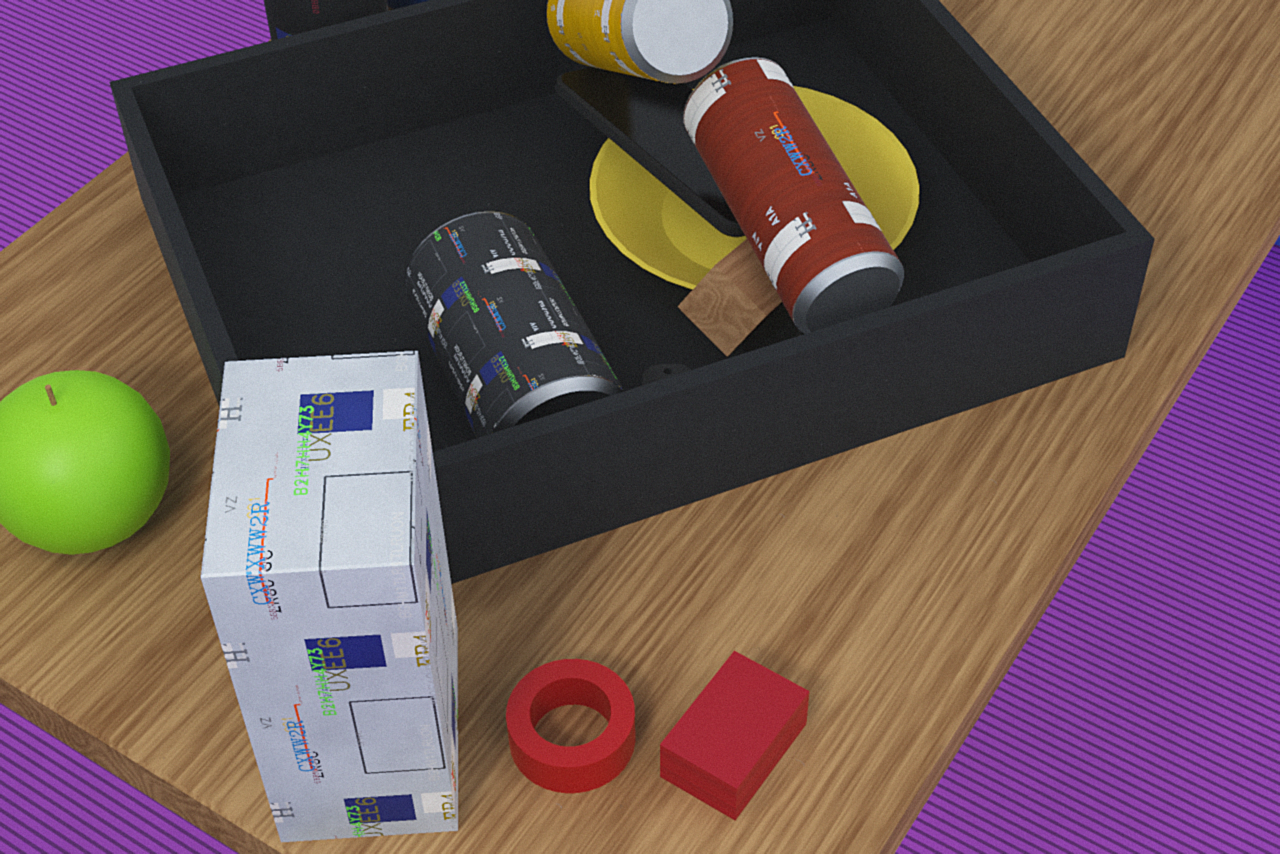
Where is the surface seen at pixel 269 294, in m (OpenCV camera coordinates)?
(-0.181, -0.065, 0.923)

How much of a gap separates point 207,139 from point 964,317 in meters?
0.40

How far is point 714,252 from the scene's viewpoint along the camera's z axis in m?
0.93

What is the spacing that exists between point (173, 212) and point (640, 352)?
0.732 ft

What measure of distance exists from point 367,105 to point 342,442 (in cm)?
38.7

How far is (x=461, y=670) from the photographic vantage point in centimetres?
77.6

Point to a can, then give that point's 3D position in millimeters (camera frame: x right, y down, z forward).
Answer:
[791, 195], at (66, -101, 826)

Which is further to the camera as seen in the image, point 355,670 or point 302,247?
point 302,247

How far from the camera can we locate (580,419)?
2.518ft

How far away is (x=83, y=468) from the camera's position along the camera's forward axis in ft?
2.53

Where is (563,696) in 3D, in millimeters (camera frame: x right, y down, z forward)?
(-31, 108, 759)

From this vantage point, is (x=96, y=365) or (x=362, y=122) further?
(x=362, y=122)

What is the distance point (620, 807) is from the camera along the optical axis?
0.73 metres

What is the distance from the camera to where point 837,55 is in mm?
1045

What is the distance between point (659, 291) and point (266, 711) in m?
0.34

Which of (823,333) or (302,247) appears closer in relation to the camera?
(823,333)

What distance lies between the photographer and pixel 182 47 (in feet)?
8.50

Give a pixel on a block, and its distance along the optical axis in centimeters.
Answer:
(734, 734), 72.6 centimeters

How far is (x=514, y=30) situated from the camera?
0.98m
